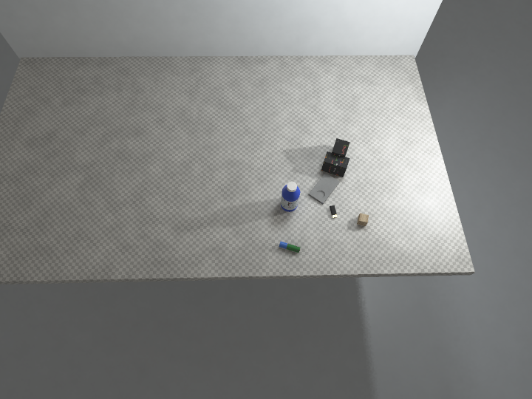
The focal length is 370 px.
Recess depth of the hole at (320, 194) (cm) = 0.4
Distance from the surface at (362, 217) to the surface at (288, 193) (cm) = 25.6
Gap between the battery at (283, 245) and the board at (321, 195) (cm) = 17.5
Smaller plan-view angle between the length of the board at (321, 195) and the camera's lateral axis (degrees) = 53
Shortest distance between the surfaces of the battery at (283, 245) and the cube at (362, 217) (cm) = 20.6
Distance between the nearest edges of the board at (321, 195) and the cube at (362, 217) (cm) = 11.6
